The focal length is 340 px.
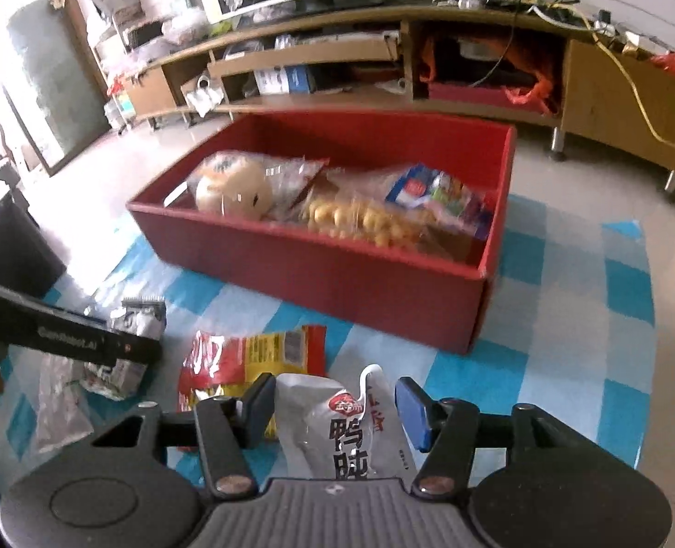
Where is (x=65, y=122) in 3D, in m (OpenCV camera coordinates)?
(-2.085, -1.243, 1.860)

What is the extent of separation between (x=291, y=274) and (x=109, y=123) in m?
2.881

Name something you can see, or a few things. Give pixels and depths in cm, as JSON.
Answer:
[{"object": "colourful packet", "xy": [438, 195], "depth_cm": 21.3}]

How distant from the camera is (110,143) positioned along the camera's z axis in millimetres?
1819

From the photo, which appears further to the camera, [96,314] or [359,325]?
[96,314]

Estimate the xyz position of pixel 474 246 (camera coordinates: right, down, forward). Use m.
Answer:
(0.082, -0.018, 0.195)

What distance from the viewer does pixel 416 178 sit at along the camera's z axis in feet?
0.739

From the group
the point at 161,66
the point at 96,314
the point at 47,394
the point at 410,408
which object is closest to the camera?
the point at 410,408

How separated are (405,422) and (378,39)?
0.865 meters

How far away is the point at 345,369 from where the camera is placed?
199 millimetres

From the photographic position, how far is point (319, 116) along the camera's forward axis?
32.0 centimetres

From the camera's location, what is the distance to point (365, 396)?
0.126 metres

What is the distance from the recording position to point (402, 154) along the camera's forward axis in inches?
12.08

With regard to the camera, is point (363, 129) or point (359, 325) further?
point (363, 129)

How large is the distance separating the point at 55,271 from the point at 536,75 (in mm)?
1042

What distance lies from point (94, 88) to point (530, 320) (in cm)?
307.8

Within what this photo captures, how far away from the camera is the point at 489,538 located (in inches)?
1.45

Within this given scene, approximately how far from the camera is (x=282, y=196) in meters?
0.270
